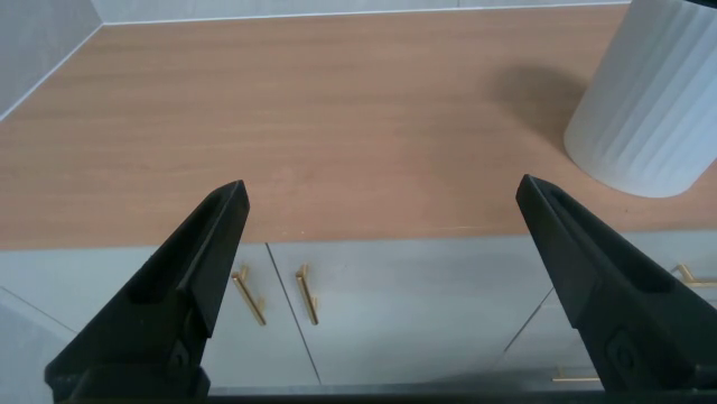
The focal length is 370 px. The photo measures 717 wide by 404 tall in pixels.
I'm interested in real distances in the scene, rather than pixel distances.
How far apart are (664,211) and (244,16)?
0.82 meters

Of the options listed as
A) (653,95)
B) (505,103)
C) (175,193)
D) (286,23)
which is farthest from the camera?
(286,23)

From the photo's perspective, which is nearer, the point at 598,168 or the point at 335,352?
the point at 598,168

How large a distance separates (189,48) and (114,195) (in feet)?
1.24

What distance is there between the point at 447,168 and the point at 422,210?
7.9cm

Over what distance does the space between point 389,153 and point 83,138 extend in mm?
445

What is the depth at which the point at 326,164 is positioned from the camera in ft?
1.58

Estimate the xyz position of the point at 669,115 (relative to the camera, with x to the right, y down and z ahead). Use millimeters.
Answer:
(309, -89, 362)

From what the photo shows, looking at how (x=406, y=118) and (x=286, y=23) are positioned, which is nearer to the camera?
(x=406, y=118)

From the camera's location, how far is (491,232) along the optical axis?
409mm

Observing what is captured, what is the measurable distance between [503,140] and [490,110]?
71mm

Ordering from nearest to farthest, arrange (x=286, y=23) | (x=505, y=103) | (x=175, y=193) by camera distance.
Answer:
(x=175, y=193), (x=505, y=103), (x=286, y=23)

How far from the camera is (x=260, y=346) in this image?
2.516 ft

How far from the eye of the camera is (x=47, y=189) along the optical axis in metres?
0.47

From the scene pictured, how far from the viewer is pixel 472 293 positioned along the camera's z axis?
0.56m

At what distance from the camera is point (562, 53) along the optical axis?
0.67 m

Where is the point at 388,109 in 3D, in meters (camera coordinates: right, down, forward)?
(0.045, -0.145, 0.558)

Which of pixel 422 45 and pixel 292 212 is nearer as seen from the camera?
pixel 292 212

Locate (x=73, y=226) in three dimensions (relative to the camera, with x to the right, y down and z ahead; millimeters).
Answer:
(-336, 25, 426)

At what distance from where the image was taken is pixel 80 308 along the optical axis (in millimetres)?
572

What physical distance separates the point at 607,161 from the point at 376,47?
44.2cm

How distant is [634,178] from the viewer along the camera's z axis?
0.42 m

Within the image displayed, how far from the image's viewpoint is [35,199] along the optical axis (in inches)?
17.92
